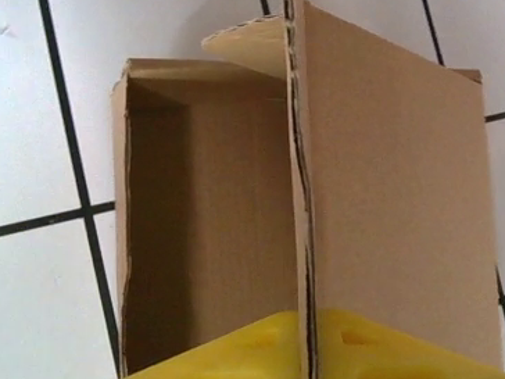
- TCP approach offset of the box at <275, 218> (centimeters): 13.3
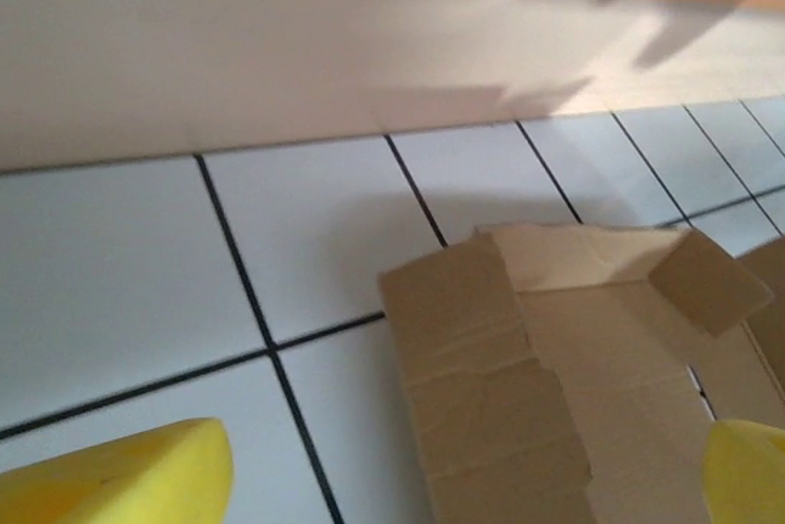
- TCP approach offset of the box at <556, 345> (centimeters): 16.6
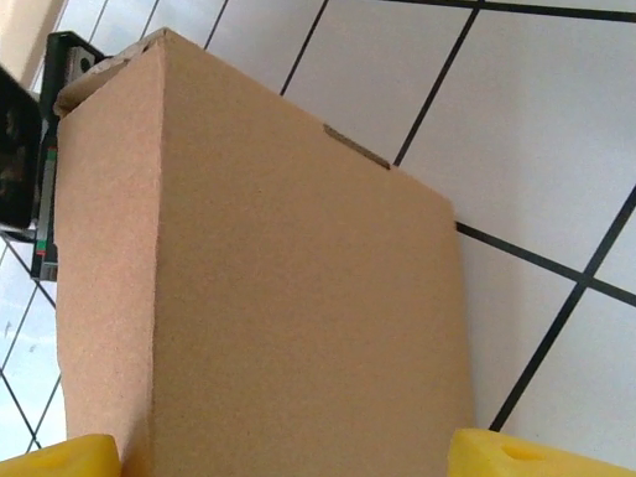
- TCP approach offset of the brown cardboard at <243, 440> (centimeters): 0.9
